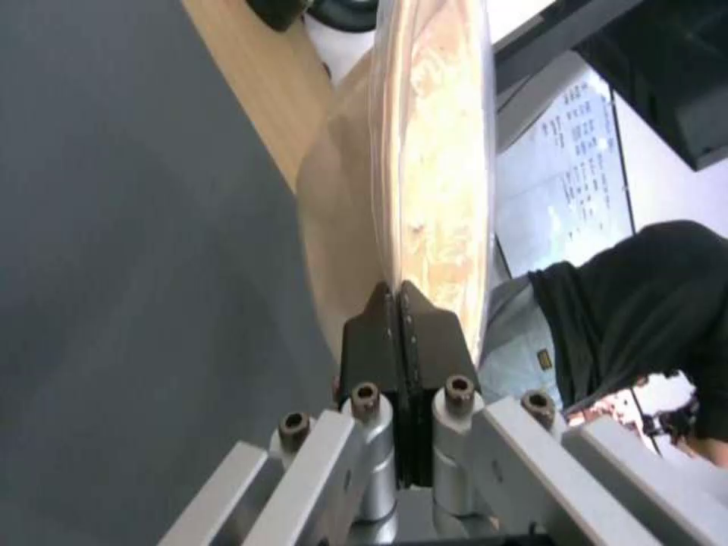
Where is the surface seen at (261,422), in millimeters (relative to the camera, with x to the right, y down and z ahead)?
(-58, 61, 210)

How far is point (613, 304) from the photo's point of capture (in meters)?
1.061

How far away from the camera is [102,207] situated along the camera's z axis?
0.158 metres

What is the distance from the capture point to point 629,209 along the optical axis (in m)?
2.510

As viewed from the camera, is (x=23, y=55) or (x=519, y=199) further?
(x=519, y=199)

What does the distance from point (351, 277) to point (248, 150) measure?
148 millimetres

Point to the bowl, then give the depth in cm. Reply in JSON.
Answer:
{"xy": [435, 168], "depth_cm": 19.0}

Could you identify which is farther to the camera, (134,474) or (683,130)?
(683,130)

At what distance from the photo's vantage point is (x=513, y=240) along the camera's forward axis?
2.745 metres

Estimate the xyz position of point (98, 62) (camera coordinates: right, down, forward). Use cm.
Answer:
(-12.8, -7.9, 17.6)

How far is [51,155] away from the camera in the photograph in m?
0.145

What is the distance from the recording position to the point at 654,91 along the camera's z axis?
0.550 meters

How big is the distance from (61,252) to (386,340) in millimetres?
125

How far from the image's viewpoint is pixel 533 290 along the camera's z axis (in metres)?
1.212

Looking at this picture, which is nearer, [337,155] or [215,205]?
[337,155]

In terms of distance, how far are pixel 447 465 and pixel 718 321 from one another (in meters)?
1.254

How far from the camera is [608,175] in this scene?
7.979ft

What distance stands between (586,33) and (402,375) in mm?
660
